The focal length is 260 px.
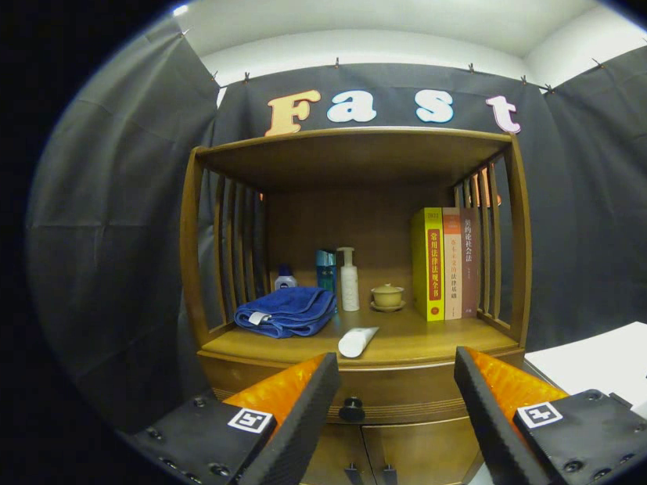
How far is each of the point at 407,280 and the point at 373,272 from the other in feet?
0.328

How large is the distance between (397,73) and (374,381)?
106.0 cm

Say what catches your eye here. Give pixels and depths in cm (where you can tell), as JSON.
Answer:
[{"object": "small lidded cup", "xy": [387, 296], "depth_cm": 63.0}, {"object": "white tube", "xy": [357, 341]}, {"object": "folded blue towel", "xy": [285, 311], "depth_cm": 52.6}, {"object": "countertop", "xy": [420, 342], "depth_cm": 41.5}, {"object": "closed drawer", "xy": [397, 396], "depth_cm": 32.3}]

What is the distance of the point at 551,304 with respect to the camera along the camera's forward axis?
1.940 feet

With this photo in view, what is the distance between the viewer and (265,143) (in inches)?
16.33

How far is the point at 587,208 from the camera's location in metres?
0.561

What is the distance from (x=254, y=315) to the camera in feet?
1.729

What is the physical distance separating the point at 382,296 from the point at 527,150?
76.5 cm

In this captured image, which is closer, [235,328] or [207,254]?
[235,328]

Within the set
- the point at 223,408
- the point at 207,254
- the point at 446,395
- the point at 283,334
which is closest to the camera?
the point at 223,408

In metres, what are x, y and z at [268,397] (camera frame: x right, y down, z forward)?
(-0.030, 0.076, 0.092)

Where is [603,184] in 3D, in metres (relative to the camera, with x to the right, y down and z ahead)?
(1.026, -0.295, 0.503)

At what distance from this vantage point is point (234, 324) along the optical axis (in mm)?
562

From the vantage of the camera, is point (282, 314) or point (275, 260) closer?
point (282, 314)

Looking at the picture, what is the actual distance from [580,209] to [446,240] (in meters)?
0.658

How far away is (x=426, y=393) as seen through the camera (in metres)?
0.314

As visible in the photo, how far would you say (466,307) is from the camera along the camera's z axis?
507mm

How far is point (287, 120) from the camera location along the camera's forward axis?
0.793 m
